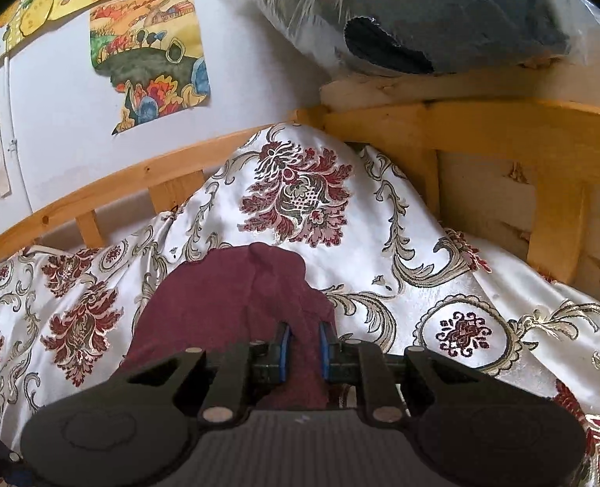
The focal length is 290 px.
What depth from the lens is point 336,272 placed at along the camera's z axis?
289 millimetres

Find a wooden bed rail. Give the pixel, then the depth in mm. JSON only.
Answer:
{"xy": [117, 189], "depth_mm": 491}

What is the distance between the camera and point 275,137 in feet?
1.39

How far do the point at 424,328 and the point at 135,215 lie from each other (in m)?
0.57

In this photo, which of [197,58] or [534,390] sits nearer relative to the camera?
[534,390]

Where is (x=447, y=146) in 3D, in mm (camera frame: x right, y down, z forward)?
(147, -100, 253)

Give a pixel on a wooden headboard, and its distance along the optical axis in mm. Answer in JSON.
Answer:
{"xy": [495, 154], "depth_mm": 199}

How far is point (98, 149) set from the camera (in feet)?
1.66

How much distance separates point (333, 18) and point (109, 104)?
1.707 feet

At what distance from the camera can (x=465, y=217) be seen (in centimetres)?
28.4

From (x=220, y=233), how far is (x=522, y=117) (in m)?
0.34

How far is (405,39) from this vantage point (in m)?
0.17

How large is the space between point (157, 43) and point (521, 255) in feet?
2.40

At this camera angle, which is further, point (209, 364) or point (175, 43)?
point (175, 43)

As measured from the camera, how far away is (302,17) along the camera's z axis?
0.30 m

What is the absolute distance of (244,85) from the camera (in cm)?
55.9

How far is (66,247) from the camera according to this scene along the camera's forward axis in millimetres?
502

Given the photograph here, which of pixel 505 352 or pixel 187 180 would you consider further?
pixel 187 180

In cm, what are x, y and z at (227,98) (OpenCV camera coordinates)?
(-15.7, -31.6, 55.9)
